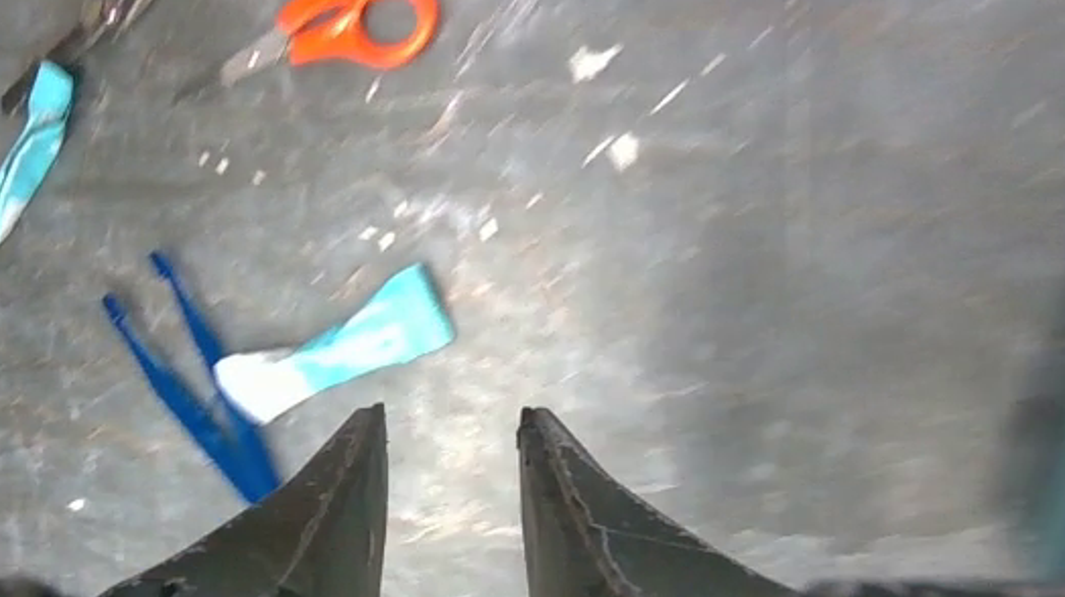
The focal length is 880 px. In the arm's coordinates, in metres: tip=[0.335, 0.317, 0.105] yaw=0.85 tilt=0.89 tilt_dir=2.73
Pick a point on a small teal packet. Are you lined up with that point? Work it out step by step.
Small teal packet: at (31, 155)
Where the gripper would land if lowered straight down: (579, 368)
Error right in the image ~ -0.182 m
Error up in the image ~ 0.065 m
Image right, in the arm's axes = (cos(yaw), sin(yaw)) = (cos(0.85), sin(0.85)) = (0.660, 0.751)
Image up, in the arm's axes = (-sin(yaw), cos(yaw)) = (-0.751, 0.660)
Move = error right * image right + error up * image up = -0.182 * (0.660, 0.751) + 0.065 * (-0.751, 0.660) = (-0.169, -0.094) m
Target = tip + move = (0.335, 0.317) + (-0.169, -0.094) = (0.166, 0.223) m
Distance to move = sqrt((-0.169)**2 + (-0.094)**2) = 0.193 m
Lined up (within 0.02 m)? 0.193 >= 0.02, so no
